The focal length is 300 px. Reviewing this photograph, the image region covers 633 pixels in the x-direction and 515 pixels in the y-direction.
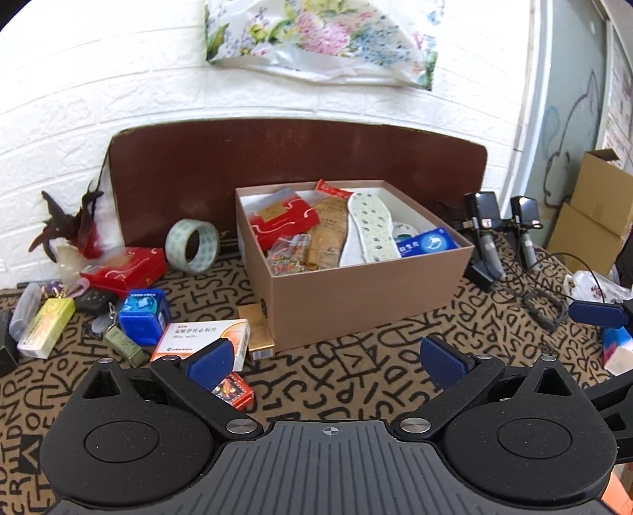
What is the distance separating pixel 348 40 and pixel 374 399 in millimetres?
547

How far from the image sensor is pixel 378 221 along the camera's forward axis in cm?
46.7

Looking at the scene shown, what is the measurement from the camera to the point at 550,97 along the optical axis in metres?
0.699

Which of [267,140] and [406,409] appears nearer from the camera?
[406,409]

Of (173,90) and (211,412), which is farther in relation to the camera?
(173,90)

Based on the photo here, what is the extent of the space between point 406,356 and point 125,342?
0.362 m

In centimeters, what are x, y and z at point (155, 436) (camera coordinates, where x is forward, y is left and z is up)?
(5.0, 3.9, -3.7)

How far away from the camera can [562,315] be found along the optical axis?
0.442 m

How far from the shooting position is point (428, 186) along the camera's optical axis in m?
0.656

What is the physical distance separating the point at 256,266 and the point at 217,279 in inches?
5.24

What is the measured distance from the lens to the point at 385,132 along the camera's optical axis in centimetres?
54.2

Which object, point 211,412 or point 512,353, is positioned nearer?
point 211,412

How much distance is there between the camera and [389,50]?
42.2 cm

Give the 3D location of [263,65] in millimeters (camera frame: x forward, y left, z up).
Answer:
(398, 107, 336)

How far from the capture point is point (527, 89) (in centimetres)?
65.3

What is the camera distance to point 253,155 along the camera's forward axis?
1.545 ft

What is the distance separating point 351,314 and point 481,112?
0.684m

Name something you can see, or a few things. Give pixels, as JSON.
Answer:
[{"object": "scattered medicine carton", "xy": [198, 341]}]
